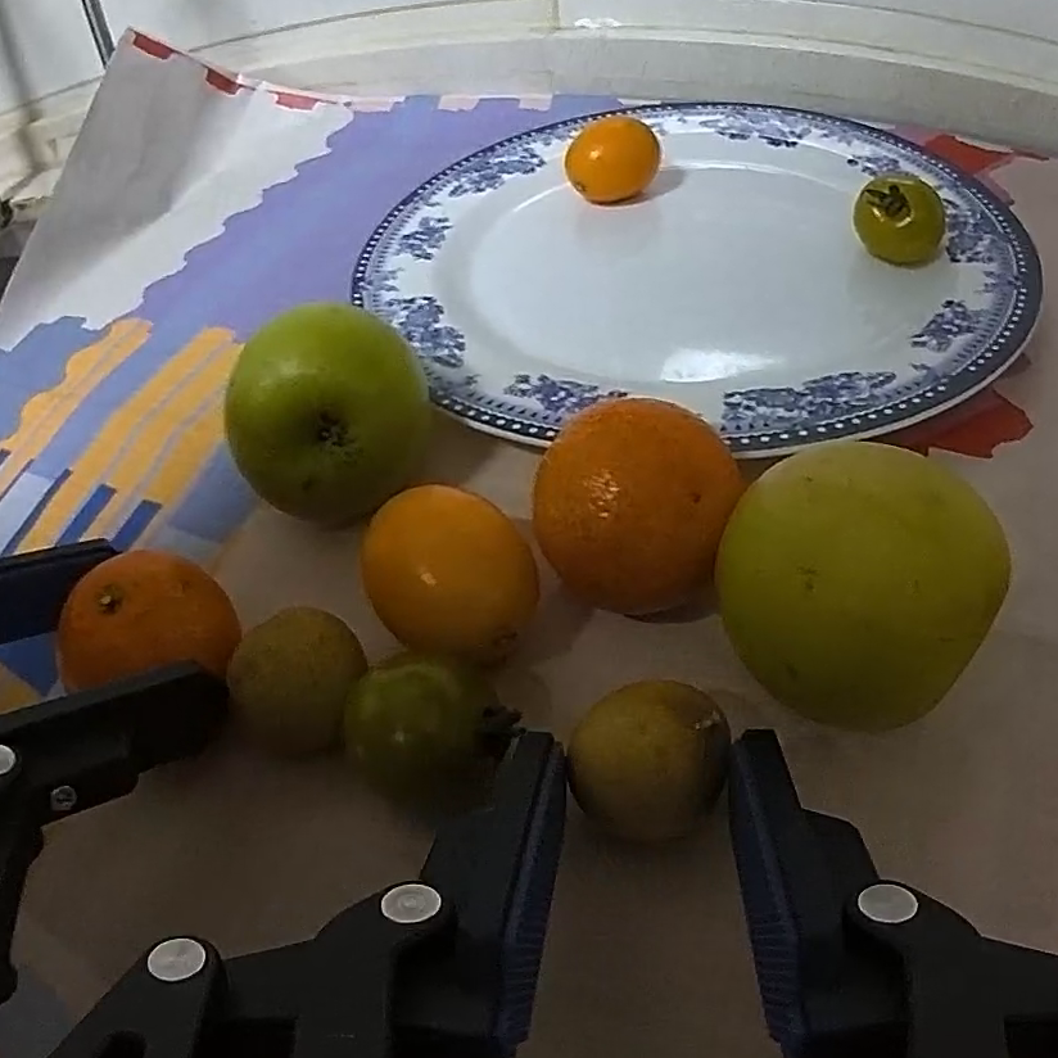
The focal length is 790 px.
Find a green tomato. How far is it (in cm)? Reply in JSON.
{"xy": [417, 727], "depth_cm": 12.2}
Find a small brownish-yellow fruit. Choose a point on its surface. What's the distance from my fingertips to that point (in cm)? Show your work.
Where the fingertips would meet: at (652, 758), depth: about 12.9 cm
Small brownish-yellow fruit: at (649, 776), depth: about 11.4 cm
Forward = object depth - fingertip depth = 11.4 - 12.9 = -1.5 cm
Right of the fingertips: about -0.1 cm
Down from the fingertips: about -0.2 cm
Total distance = sqrt(forward^2 + right^2 + down^2) = sqrt((-1.5)^2 + (-0.1)^2 + (-0.2)^2) = 1.5 cm
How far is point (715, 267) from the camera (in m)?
0.237
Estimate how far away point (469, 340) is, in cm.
20.9
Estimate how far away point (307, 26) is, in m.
0.347
